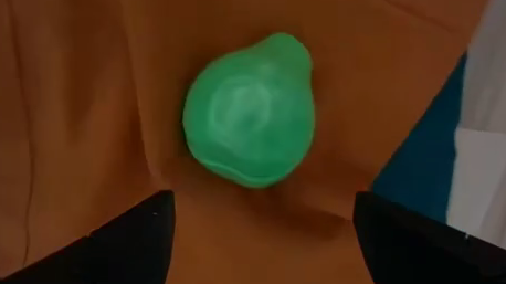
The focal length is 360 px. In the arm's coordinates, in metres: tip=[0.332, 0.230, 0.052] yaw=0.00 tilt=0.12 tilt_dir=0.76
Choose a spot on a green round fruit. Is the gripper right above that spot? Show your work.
Green round fruit: at (249, 112)
Spot straight below the gripper: (256, 181)
Offset right in the picture ≈ -0.004 m
Offset up in the picture ≈ 0.027 m
Picture right, in the arm's axes = (cos(yaw), sin(yaw)) = (cos(0.00), sin(0.00)) = (1.000, 0.000)
Picture up, in the arm's axes = (-sin(yaw), cos(yaw)) = (0.000, 1.000)
Move = offset right × picture right + offset up × picture up = -0.004 × (1.000, 0.000) + 0.027 × (0.000, 1.000) = (-0.004, 0.027) m
Goal = tip + move = (0.332, 0.230) + (-0.004, 0.027) = (0.328, 0.257) m
Length of the move = √((-0.004)² + 0.027²) = 0.027 m
Lined up (within 0.02 m)? 0.027 ≥ 0.02, so no
